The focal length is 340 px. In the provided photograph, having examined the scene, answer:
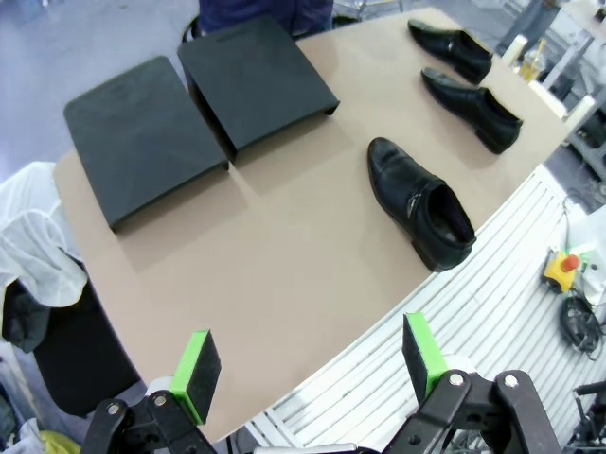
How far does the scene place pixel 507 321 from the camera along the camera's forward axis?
0.673m

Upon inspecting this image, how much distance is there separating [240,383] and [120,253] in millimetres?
282

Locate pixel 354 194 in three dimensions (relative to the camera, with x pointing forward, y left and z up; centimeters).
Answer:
(59.3, -8.5, 6.7)

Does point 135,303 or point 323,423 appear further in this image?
point 323,423

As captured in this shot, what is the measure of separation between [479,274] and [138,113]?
762mm

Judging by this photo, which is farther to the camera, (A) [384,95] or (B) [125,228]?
(A) [384,95]

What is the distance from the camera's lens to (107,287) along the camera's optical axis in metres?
0.481

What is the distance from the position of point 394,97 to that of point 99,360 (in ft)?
3.600

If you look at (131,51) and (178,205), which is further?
(131,51)

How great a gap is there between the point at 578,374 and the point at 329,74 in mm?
970

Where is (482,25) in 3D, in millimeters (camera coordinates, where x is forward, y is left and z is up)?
(2518, -1665, 1958)

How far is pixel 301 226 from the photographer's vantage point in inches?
22.00

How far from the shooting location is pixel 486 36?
243.7cm

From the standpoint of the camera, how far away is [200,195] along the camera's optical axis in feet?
1.838

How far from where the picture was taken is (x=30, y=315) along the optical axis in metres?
0.861

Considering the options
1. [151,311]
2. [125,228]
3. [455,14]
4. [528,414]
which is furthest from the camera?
[455,14]

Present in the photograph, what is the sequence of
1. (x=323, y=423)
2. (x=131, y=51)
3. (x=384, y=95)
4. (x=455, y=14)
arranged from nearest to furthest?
1. (x=323, y=423)
2. (x=384, y=95)
3. (x=131, y=51)
4. (x=455, y=14)

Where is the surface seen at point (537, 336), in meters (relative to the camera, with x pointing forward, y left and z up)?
(0.665, -0.553, -0.248)

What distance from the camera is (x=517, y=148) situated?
2.292 feet

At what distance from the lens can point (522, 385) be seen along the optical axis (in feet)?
0.292

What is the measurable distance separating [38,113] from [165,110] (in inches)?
79.78

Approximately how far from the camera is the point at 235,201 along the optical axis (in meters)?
0.563

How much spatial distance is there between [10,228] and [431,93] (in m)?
1.143
